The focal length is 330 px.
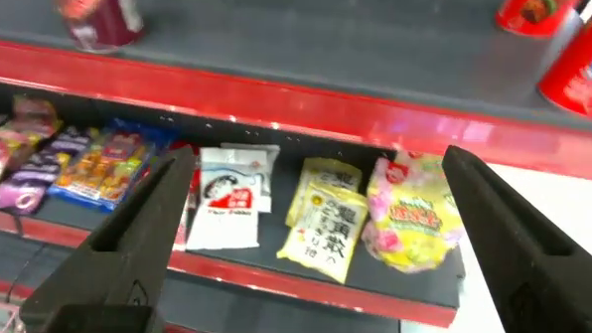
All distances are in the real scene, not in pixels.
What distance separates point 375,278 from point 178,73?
0.505 m

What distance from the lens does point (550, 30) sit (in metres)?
0.356

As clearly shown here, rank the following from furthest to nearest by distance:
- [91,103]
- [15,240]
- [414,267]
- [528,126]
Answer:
[15,240], [91,103], [414,267], [528,126]

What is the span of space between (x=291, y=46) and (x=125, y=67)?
157mm

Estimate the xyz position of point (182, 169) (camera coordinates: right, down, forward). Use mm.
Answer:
(-40, 1, 113)

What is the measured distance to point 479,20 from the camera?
15.25 inches

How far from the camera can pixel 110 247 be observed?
8.1 cm

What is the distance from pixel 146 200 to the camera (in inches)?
3.68

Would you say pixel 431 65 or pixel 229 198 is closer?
pixel 431 65

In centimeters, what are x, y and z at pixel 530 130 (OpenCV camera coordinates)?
(19.2, -2.9, 26.8)

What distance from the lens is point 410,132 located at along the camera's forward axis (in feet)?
0.923

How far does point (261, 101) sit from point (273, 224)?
41.7cm

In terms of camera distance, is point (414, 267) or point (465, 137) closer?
point (465, 137)

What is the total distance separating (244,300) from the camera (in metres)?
0.961

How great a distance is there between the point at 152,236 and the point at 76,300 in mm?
26

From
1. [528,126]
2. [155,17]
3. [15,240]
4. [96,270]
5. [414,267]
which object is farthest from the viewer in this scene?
[15,240]

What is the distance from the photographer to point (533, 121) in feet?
0.874

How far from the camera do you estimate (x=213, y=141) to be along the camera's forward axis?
0.802m

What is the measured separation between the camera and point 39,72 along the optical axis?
0.317m

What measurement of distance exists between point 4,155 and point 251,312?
72.7 centimetres

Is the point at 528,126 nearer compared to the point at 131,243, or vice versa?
the point at 131,243

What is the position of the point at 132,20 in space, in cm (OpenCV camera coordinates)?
(-15.0, -13.5, 29.7)

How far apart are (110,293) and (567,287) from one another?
95mm
